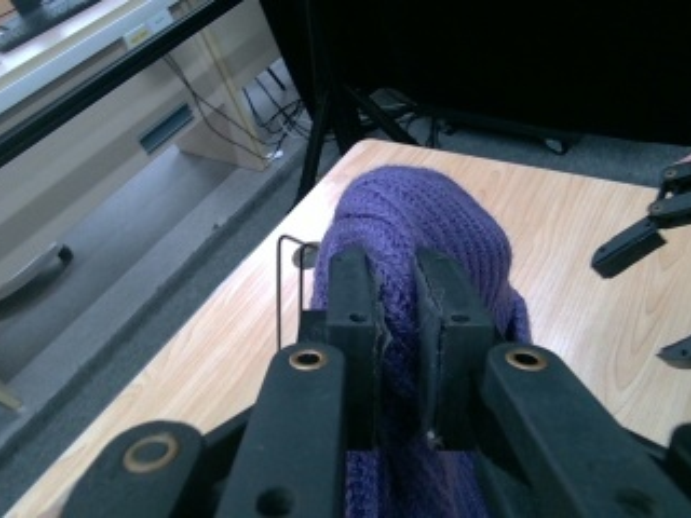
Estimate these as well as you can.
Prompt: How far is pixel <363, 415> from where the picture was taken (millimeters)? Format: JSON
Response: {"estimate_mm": 79}

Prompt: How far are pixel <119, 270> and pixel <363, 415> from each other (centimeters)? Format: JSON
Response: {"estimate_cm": 177.2}

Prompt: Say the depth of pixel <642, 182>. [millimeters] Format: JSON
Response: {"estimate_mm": 1345}

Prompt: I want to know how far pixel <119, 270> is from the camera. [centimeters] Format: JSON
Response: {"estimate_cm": 165.5}

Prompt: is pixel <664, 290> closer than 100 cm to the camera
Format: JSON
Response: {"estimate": true}

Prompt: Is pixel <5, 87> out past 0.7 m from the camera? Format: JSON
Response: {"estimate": true}

